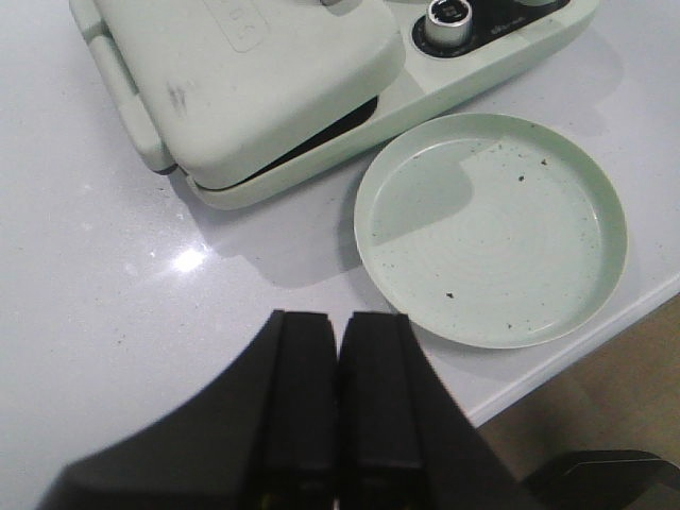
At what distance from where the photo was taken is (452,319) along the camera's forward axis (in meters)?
0.348

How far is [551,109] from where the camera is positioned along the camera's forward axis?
1.398 ft

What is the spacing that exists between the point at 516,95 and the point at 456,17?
0.328ft

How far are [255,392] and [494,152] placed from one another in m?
0.360

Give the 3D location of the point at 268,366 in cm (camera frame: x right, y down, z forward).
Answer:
(-1.2, 2.3, 9.0)

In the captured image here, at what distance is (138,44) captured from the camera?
0.351 m

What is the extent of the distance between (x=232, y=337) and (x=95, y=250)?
0.130 metres

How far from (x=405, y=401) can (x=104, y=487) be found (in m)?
0.044

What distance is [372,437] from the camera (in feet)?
0.242

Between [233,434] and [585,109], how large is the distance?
1.415 ft

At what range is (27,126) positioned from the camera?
0.456 metres

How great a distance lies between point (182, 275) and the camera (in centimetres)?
38.1

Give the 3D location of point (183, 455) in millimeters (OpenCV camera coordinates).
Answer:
(-20, 28, 65)

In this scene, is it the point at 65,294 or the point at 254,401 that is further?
the point at 65,294

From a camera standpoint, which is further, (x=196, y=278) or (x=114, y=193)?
(x=114, y=193)

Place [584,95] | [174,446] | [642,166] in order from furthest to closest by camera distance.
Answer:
[584,95] → [642,166] → [174,446]

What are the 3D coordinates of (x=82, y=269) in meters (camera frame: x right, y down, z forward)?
(-0.191, 0.028, 0.388)

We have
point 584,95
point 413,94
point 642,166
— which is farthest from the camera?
point 584,95

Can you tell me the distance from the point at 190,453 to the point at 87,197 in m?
0.400

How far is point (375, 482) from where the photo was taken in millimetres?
69

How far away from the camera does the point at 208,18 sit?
13.53 inches

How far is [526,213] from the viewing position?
37.9 cm
